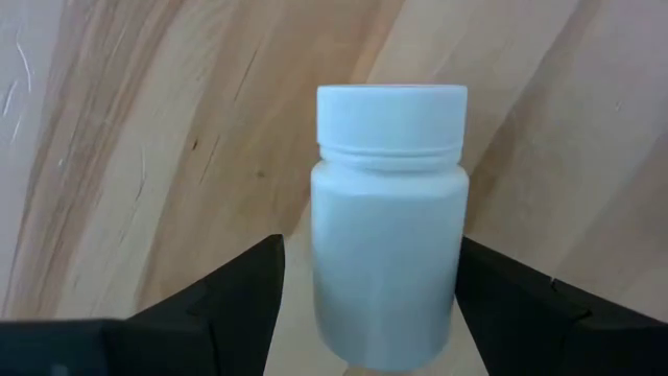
Prompt: Which lies at a shorter distance from the camera: the spot at pixel column 197, row 217 or the pill bottle at column 388, row 218?
Response: The pill bottle at column 388, row 218

Prompt: How far off is the spot at pixel column 454, row 162 from whoever took this picture? I need it in millimeters.
Response: 85 millimeters

Prompt: Looking at this photo, what's the depth of the spot at pixel column 122, row 77? I need it in millimeters.
Response: 101 millimeters

Prompt: Measure how far the pill bottle at column 388, row 218 and the spot at pixel column 454, row 162 are from each other. I need it in millimeters.
Response: 22 millimeters

